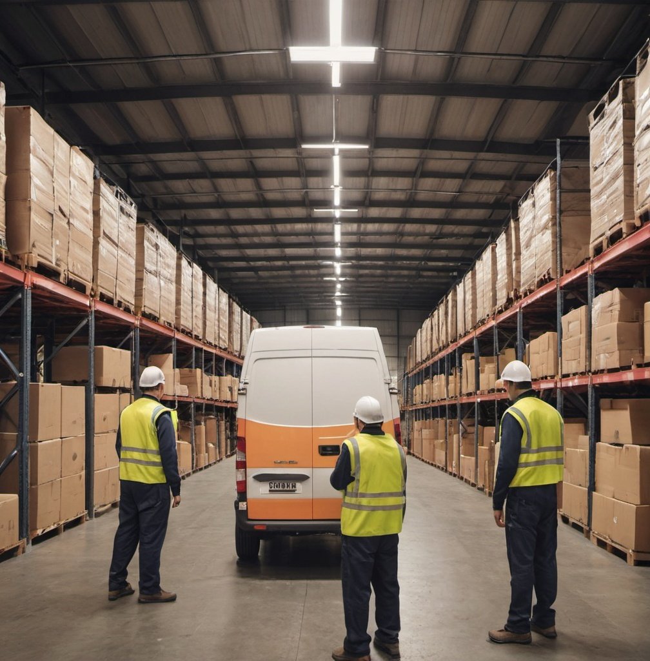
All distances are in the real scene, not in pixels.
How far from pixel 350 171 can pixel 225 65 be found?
17.0 ft

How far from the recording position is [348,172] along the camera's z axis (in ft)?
49.3

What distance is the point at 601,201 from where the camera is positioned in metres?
7.54

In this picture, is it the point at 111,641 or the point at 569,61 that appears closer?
the point at 111,641

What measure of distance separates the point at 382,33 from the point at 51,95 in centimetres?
544

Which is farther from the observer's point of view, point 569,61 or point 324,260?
point 324,260

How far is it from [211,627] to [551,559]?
2437 mm

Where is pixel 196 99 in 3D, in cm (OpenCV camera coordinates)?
(-219, -393, 1127)

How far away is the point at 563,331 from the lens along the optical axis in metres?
9.07

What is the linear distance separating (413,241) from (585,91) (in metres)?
10.4

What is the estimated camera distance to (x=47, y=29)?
362 inches

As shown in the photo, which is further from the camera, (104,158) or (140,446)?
(104,158)

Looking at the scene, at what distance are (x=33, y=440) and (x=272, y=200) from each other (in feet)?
34.1

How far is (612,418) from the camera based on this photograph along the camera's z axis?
747 cm

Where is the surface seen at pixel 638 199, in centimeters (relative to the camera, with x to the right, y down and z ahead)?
(311, -130, 659)

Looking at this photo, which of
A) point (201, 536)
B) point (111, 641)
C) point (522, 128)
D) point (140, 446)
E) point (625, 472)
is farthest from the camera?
point (522, 128)

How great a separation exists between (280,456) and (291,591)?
3.89 ft

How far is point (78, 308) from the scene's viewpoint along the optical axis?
9680mm

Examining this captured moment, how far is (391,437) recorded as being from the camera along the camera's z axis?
4.29 meters

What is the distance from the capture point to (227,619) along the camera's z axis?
4.93 m

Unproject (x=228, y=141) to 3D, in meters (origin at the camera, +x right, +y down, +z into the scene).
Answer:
(-1.89, -3.70, 12.98)

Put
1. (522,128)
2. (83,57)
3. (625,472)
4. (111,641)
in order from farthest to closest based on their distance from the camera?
(522,128), (83,57), (625,472), (111,641)

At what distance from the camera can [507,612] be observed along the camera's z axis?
504 cm
